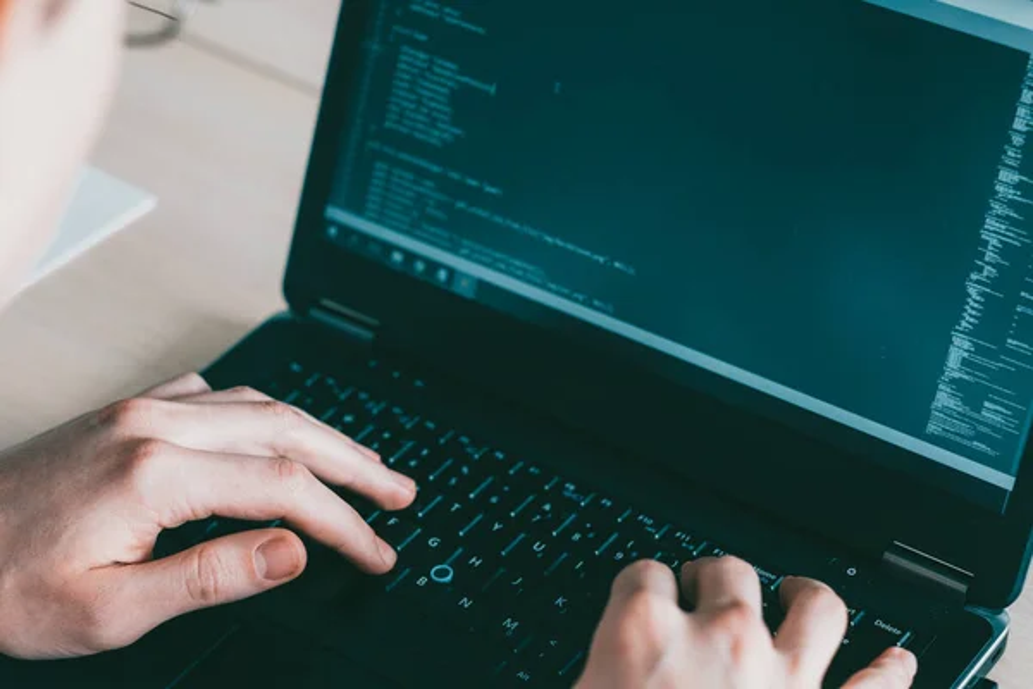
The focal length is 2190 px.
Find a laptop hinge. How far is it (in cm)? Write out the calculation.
Pixel: (927, 572)
Edges: (884, 553), (966, 589)
Size in the image = sqrt((966 - 884)^2 + (589 - 553)^2) = 90 px
Real size: about 3.5 cm
Depth = focal length * real size / size in the image = 2190 * 3.5 / 90 = 85.2 cm
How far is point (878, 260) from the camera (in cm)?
83.2
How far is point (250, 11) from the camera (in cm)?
115.5
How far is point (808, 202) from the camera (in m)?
0.841
